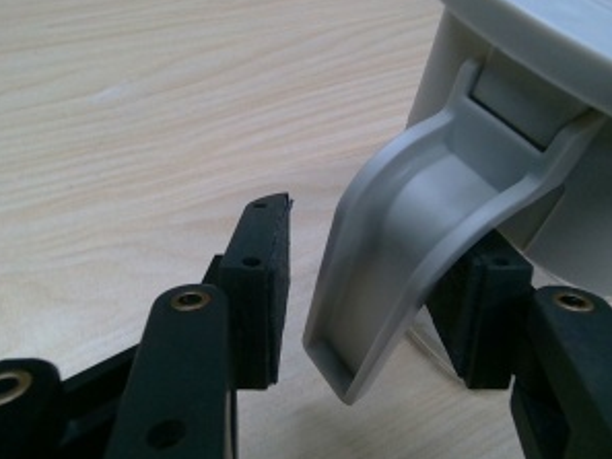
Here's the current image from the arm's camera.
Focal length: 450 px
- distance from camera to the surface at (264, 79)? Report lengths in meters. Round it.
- About 0.24 meters.
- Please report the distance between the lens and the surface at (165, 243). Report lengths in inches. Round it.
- Depth: 7 inches.
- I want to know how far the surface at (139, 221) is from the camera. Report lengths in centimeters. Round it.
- The surface at (139, 221) sits about 18 centimeters away.
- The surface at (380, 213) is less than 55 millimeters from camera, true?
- no
